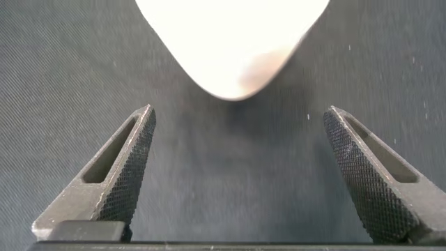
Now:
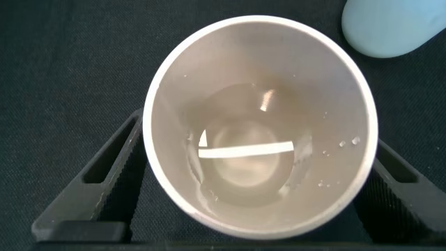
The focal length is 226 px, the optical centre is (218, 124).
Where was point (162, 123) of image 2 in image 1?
out of view
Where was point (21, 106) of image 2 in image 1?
[17, 31]
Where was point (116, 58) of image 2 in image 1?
out of view
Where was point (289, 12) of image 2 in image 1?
out of view
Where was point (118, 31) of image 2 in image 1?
out of view
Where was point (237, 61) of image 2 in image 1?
out of view
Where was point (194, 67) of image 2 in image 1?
out of view
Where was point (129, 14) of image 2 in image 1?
out of view
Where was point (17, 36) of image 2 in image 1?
out of view
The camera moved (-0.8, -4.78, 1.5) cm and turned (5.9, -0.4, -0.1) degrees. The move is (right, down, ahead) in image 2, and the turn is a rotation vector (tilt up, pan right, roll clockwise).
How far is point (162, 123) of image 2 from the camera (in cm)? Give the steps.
In image 1: out of view, so can't triangulate
Estimated depth ≈ 8.7 cm
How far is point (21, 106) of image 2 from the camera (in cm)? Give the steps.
In image 1: (17, 31)
Lens distortion: small
Corrected for the turn = (17, 31) rotated by (-5.9, 0.4, 0.1) degrees = (27, 57)
Parallax in y = 57 - 106 = -49 px
Pixels from centre = 57 - 124 = -67 px
Depth = (focal length × move down - pixels from centre × move ahead) / parallax = (226 × (-4.78) - (-67) × 1.5) / (-49) = (-1080.28 - (-100.5)) / (-49) = -979.78 / (-49) = 20.0 cm
